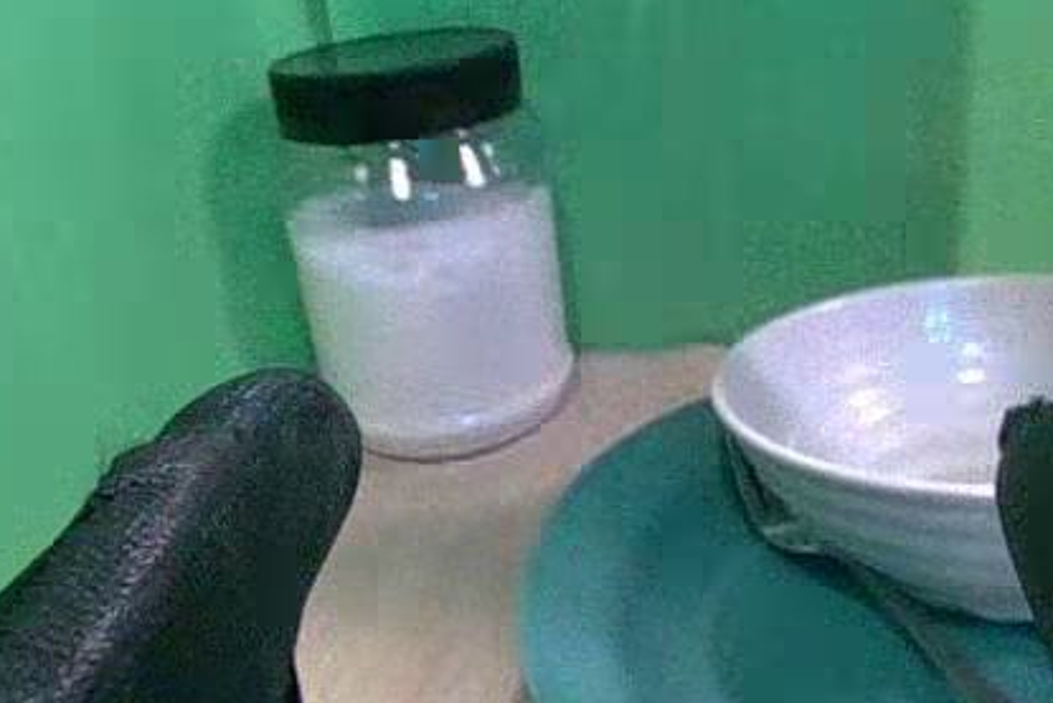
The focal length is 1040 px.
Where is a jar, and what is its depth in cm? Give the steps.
Pixel: (419, 204)
Edge pixels: (299, 265), (551, 223)
Apparent size = √((551 - 299)² + (265 - 223)²) = 255 px
Actual size ≈ 10.0 cm
Depth = focal length × actual size / apparent size = 1040 × 10.0 / 255 = 40.8 cm
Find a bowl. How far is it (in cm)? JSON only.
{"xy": [866, 399], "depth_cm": 33.8}
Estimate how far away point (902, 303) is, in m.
0.352
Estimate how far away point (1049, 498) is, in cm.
8.8
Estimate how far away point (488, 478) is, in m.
0.397
